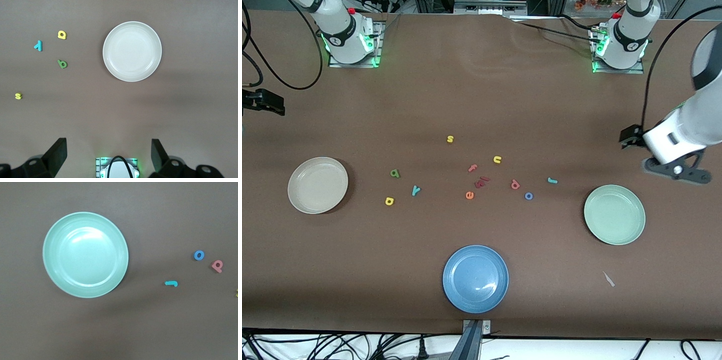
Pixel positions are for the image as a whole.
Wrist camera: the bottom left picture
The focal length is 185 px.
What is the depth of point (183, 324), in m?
0.516
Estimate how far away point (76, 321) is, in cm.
49.6
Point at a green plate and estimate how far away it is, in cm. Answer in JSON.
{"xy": [85, 254], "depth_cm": 44.4}
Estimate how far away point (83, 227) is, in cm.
42.4
